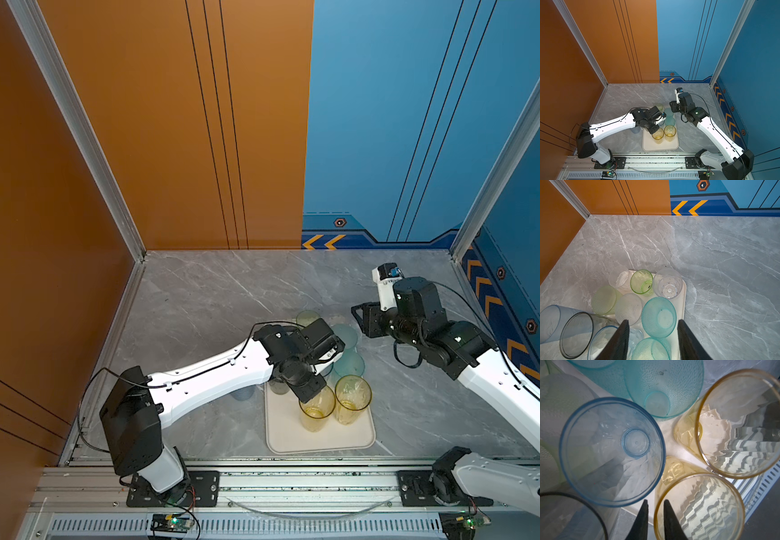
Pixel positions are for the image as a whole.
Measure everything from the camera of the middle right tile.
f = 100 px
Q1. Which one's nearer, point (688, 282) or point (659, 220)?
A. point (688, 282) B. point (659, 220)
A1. A

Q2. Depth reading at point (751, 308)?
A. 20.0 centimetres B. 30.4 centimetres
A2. B

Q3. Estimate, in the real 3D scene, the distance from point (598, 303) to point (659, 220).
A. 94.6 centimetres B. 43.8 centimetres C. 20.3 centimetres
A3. B

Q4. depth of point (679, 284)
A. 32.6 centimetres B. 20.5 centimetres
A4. A

